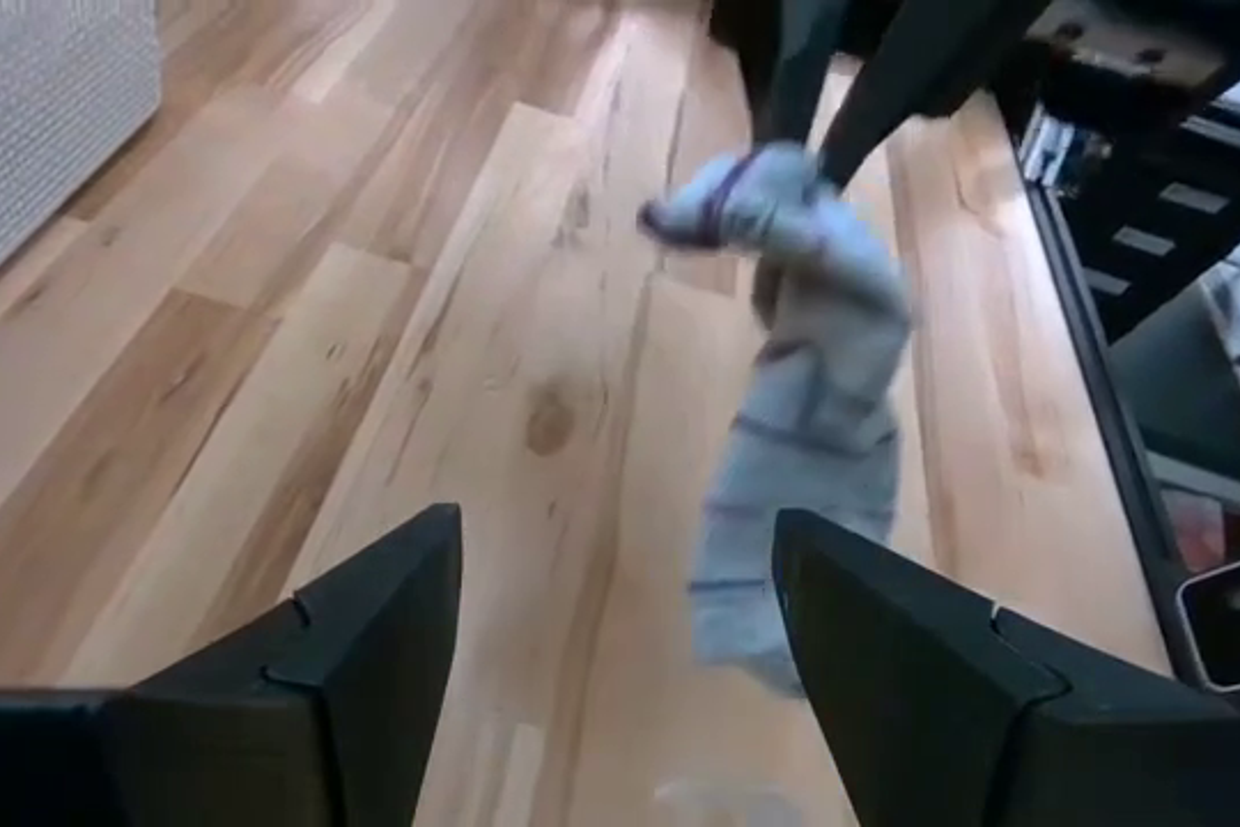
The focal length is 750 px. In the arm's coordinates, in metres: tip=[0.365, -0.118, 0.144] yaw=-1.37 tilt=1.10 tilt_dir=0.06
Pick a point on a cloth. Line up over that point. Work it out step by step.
Cloth: pixel (811, 451)
Going straight down, the gripper lands at: (460, 791)
Error right in the image ≈ 0.055 m
Error up in the image ≈ 0.045 m
Image right, in the arm's axes = (cos(yaw), sin(yaw)) = (cos(-1.37), sin(-1.37)) = (0.199, -0.980)
Image up, in the arm's axes = (-sin(yaw), cos(yaw)) = (0.980, 0.199)
Move = error right × image right + error up × image up = 0.055 × (0.199, -0.980) + 0.045 × (0.980, 0.199) = (0.055, -0.045) m
Goal = tip + move = (0.365, -0.118) + (0.055, -0.045) = (0.420, -0.163) m
Length of the move = √(0.055² + (-0.045)²) = 0.071 m
Lined up to begin with (within 0.02 m)? 0.071 ≥ 0.02, so no
